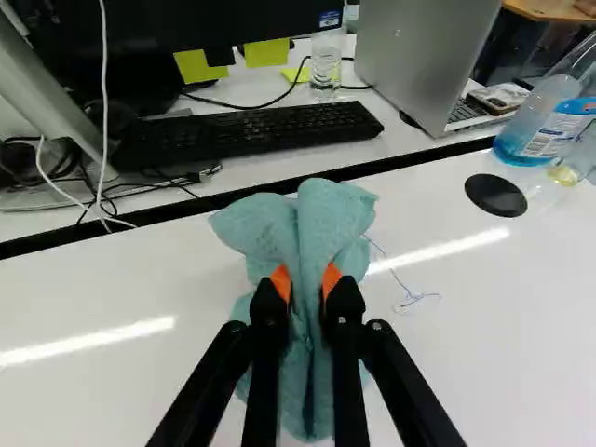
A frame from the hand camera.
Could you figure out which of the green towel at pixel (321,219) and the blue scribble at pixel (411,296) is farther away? the blue scribble
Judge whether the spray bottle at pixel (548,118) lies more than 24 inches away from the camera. no
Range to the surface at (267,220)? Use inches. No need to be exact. 6 inches
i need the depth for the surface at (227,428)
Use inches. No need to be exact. 7 inches
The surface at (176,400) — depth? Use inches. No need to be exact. 3 inches
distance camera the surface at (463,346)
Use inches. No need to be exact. 9 inches
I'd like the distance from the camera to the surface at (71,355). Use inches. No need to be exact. 8 inches
